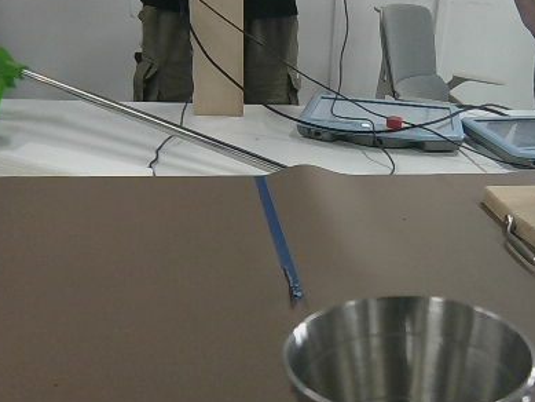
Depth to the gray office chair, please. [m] Approx. 2.219 m.
